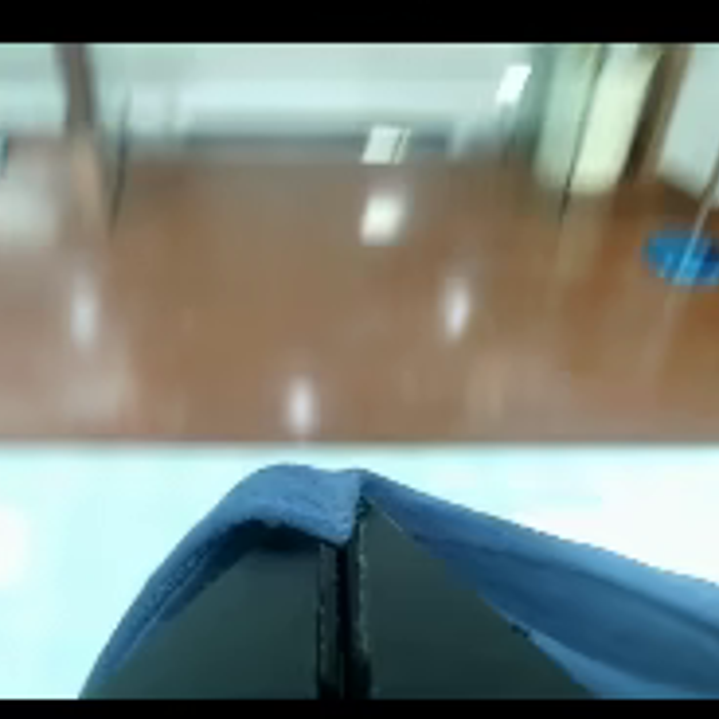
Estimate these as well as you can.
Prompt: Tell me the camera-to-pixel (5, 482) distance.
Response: about 0.893 m

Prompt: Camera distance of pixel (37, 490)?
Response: about 0.888 m

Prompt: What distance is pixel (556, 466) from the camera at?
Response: about 0.964 m

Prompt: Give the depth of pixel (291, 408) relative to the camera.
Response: about 1.041 m

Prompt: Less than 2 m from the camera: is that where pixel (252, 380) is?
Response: yep

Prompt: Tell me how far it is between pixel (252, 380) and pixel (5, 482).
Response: about 0.298 m

